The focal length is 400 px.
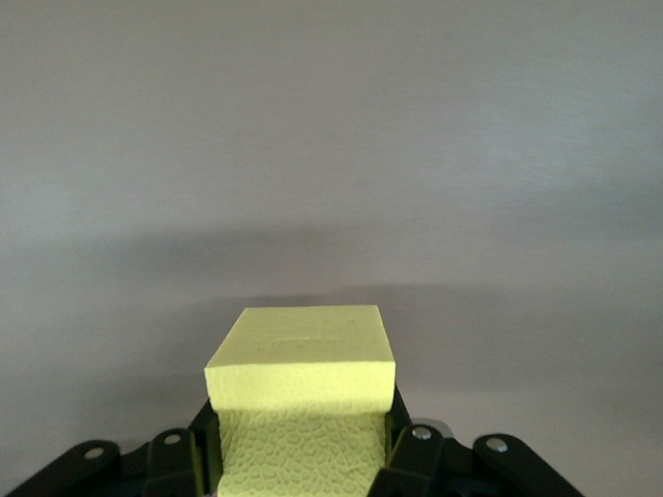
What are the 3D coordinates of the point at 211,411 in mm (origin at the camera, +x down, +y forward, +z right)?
(53, 130, -40)

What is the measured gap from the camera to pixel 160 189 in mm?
247

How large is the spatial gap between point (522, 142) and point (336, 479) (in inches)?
7.93

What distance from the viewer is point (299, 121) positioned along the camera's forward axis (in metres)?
0.237

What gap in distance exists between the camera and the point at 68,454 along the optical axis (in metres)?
0.105

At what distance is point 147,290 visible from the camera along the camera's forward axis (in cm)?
25.4

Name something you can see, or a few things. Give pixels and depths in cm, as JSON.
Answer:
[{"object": "yellow block", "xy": [301, 388], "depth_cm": 12.5}]

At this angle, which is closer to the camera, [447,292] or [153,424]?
[447,292]

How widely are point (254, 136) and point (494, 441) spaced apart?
0.659 ft

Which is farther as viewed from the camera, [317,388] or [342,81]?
[342,81]

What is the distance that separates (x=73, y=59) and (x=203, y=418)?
9.32 inches

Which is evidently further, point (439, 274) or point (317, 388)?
point (439, 274)

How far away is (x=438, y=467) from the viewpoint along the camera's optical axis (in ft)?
0.324

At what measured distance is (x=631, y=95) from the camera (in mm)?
223

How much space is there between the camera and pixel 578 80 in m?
0.224

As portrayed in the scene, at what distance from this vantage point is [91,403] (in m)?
0.266

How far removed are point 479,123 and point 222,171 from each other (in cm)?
15.4

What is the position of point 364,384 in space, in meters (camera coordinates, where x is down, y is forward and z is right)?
(0.042, 0.125, 0.009)
